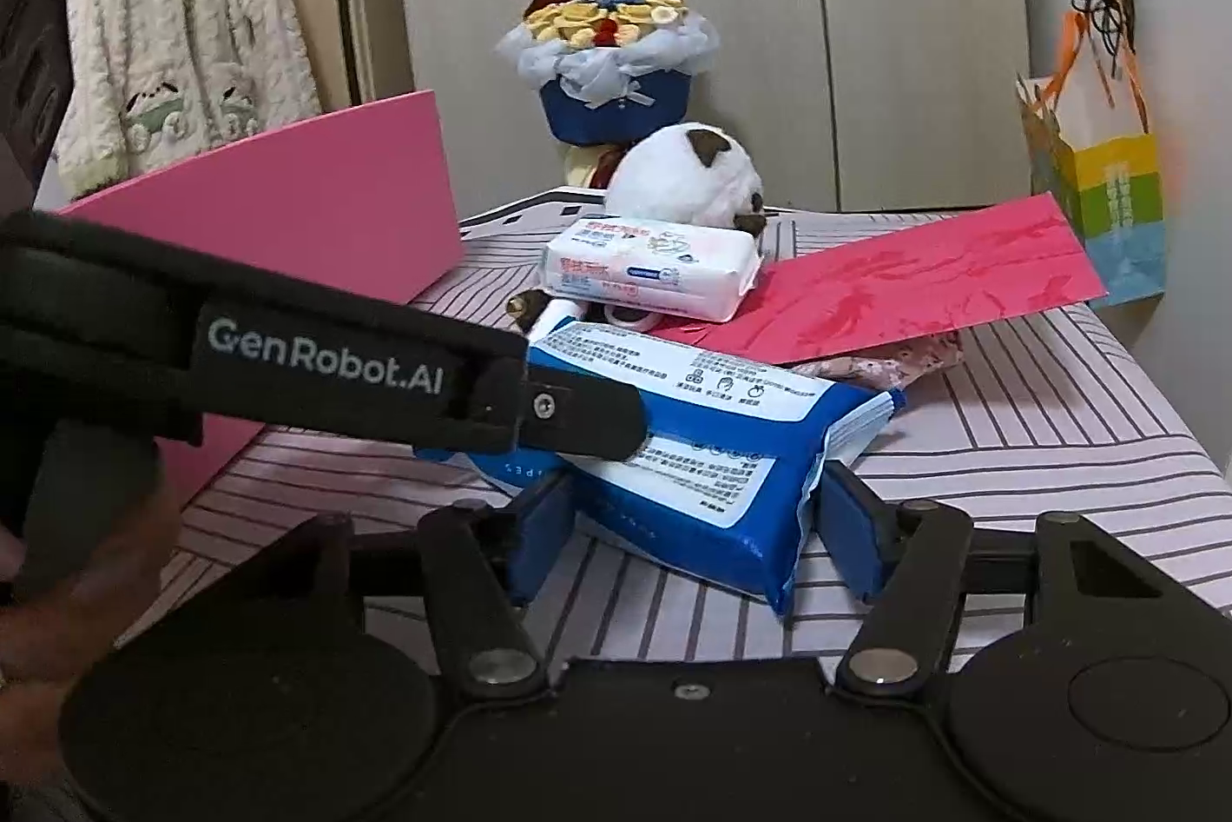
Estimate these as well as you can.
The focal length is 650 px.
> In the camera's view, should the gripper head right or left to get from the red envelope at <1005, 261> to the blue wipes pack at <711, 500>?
left
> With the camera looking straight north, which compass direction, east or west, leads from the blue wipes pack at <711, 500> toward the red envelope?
east
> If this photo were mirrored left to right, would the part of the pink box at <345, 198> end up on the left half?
no
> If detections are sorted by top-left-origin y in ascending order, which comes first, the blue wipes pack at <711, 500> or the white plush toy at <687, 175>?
the white plush toy
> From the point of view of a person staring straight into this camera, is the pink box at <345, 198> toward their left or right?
right
